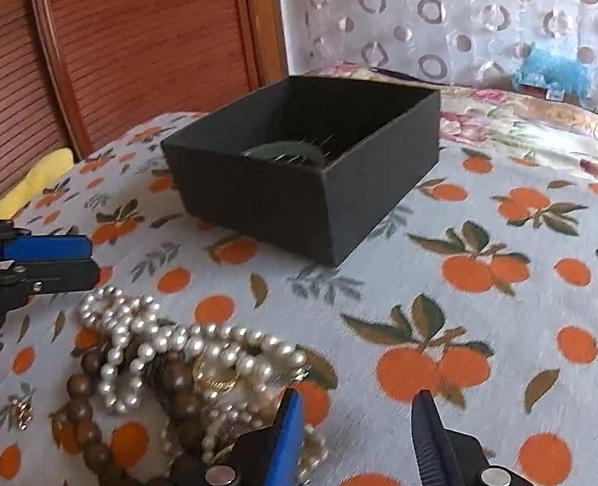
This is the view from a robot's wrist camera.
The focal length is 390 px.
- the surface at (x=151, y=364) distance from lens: 15.9 cm
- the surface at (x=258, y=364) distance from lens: 15.8 cm
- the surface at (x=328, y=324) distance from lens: 17.1 cm
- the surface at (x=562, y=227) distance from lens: 19.5 cm
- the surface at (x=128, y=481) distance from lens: 11.6 cm
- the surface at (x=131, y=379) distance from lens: 15.9 cm
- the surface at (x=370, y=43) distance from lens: 197.8 cm
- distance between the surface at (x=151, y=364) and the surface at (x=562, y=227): 23.2 cm
